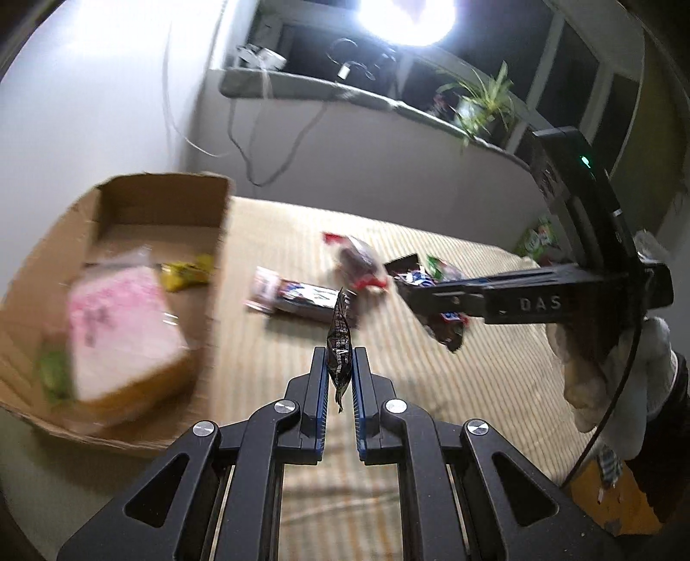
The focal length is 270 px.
Q: Give the pixel coordinates of the pink wrapped cake.
A: (121, 328)
Q: Where in the image can you see a striped cloth?
A: (475, 389)
Q: Estimate the camera's range to pixel (383, 440). Give it in millimetres.
A: around 69mm
Q: Give a pixel on a yellow snack, and its distance along the optical axis in millimetres.
A: (188, 273), 199mm
